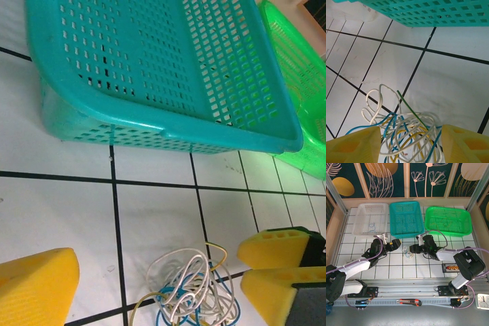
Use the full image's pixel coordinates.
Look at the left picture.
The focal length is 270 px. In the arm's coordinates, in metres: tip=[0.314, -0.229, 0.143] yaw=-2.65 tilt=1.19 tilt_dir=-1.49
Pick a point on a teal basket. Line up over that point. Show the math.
Teal basket: pixel (156, 68)
Where the gripper would land: (60, 292)
Error right in the picture ≈ 0.039 m
Error up in the picture ≈ 0.246 m
Picture right, in the arm's axes = (cos(yaw), sin(yaw)) = (cos(-2.65), sin(-2.65)) = (-0.882, -0.472)
Picture up, in the arm's axes = (-sin(yaw), cos(yaw)) = (0.472, -0.882)
Move = error right × picture right + error up × picture up = 0.039 × (-0.882, -0.472) + 0.246 × (0.472, -0.882) = (0.082, -0.235) m
Target = tip + move = (0.314, -0.229) + (0.082, -0.235) = (0.396, -0.464) m
Length of the move = √(0.082² + (-0.235)²) = 0.249 m
Already lined up (within 0.02 m)? 0.249 ≥ 0.02, so no
